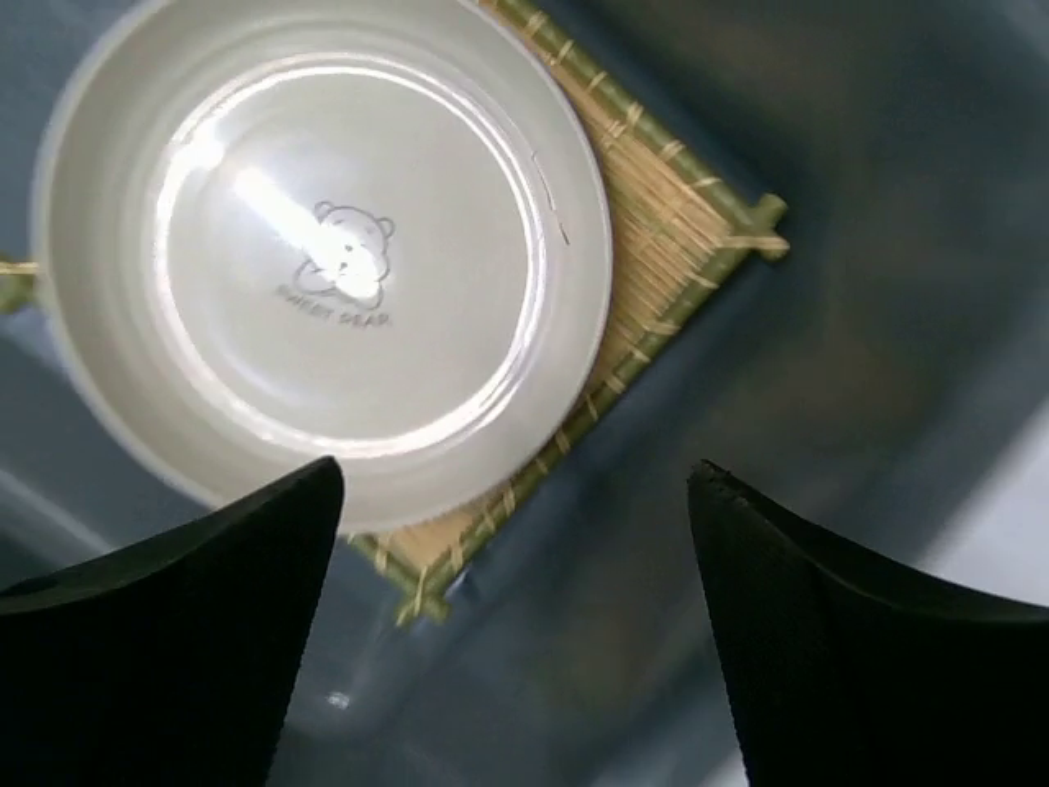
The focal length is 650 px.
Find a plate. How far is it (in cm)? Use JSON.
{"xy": [322, 236], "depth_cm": 24.9}
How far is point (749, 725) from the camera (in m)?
0.10
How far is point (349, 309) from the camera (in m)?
0.25
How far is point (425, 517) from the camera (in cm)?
24.8
